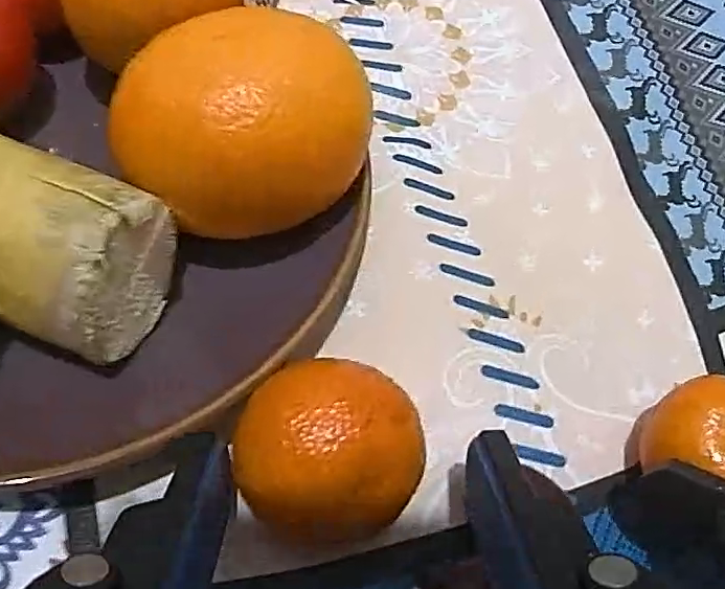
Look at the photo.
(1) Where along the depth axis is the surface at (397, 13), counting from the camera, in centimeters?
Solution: around 20.7 cm
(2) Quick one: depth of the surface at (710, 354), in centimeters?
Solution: around 16.7 cm
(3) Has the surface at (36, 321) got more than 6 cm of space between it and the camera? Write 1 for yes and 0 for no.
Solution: 1
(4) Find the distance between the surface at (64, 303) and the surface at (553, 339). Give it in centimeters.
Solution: around 11.8 cm
